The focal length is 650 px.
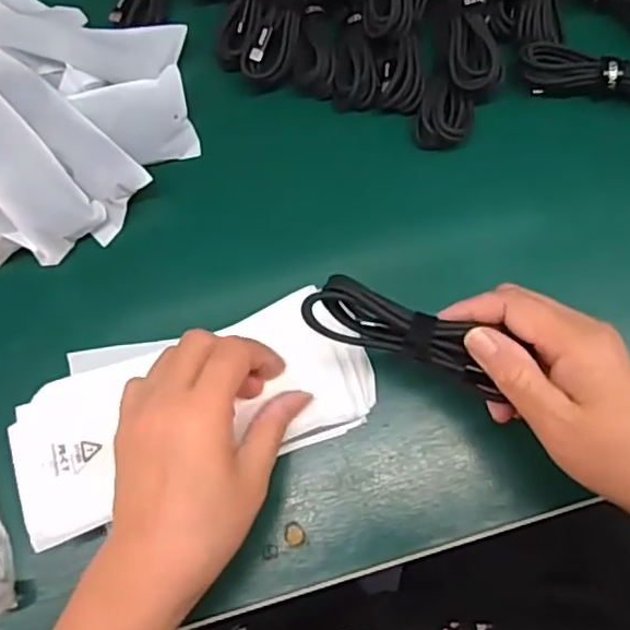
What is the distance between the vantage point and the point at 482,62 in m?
0.417

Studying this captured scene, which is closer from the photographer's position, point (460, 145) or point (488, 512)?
point (488, 512)

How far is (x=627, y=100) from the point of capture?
0.430m

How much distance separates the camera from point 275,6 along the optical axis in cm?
42.7

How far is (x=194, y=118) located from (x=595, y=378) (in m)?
0.307

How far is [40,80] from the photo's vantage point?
41.7cm

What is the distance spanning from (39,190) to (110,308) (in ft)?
0.287

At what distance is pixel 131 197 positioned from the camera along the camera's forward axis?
1.385 ft

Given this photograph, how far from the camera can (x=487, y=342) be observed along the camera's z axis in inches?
12.27

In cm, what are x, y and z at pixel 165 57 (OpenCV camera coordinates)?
(-10.3, -17.7, 43.4)

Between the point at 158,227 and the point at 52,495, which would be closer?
the point at 52,495

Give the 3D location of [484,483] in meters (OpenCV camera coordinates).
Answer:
(0.095, 0.094, 0.378)

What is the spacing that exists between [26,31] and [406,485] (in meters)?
0.381

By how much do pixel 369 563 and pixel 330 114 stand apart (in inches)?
11.28

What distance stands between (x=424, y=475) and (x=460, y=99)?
243 millimetres

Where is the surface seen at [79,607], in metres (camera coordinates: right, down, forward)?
(-0.106, 0.130, 0.309)

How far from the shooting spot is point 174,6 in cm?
46.6

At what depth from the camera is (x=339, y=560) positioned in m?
0.369

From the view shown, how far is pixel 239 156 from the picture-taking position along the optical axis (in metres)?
0.441

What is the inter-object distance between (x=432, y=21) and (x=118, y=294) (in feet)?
0.936

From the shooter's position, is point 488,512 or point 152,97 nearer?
point 488,512
